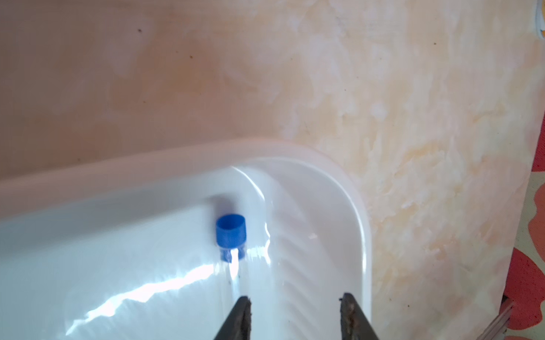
Let me know the depth of the spot at (104,114). A rough figure will do. 10 cm
Is the gap between the camera and the spot at (530,215) smaller than 27 cm? (yes/no) No
From the spot at (104,77), how far is the spot at (7,333)? A rough figure will do. 10 cm
In this image, which is closer: the spot at (104,77) or the spot at (250,219)? The spot at (104,77)
Which one is more distant from the lens: the spot at (509,77) or the spot at (7,333)? The spot at (509,77)
